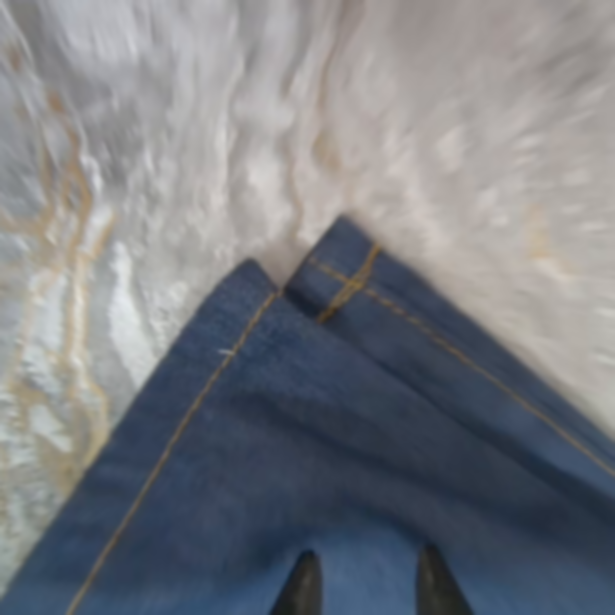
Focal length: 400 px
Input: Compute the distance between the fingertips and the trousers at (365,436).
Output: Roughly 3.3 centimetres
